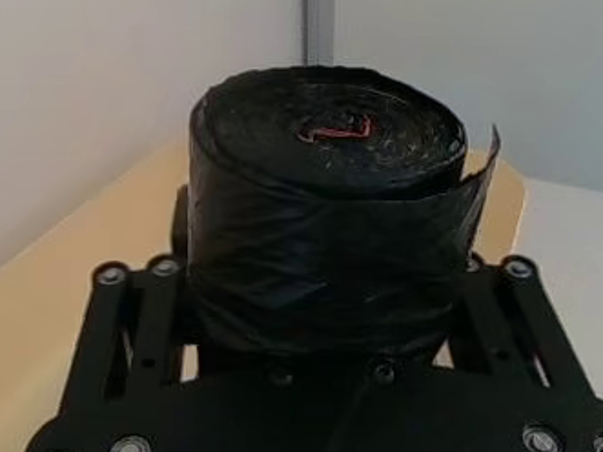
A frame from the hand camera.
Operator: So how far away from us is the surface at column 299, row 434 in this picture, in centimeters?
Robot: 11.7 cm
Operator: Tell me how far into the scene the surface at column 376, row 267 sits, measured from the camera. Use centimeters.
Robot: 12.8 cm
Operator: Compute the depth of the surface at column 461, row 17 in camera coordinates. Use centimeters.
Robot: 73.3 cm
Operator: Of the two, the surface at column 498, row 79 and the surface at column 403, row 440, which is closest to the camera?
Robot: the surface at column 403, row 440
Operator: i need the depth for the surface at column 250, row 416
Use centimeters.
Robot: 12.1 cm
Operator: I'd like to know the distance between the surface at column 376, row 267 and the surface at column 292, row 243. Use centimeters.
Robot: 1.6 cm
